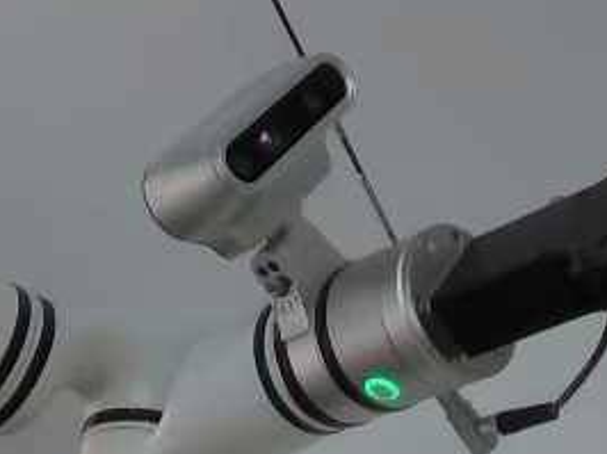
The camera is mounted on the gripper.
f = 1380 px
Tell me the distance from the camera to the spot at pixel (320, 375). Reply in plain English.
About 52.0 centimeters from the camera.
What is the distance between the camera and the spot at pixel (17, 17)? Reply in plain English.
84.4 centimeters or so.
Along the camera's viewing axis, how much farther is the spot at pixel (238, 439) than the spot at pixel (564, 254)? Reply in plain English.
It's 9.6 centimeters farther away.
